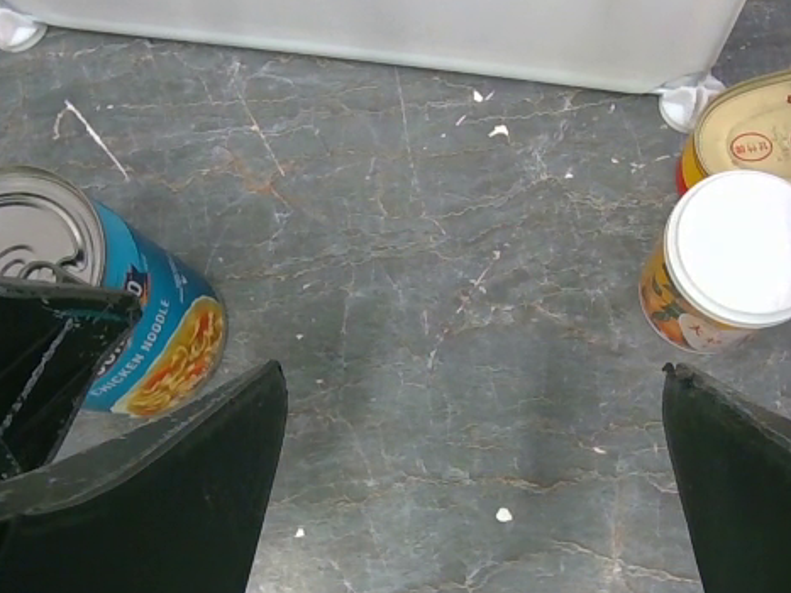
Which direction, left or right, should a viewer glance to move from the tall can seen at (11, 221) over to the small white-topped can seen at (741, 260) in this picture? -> right
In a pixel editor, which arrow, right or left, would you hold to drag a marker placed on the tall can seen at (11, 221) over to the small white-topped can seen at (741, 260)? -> right
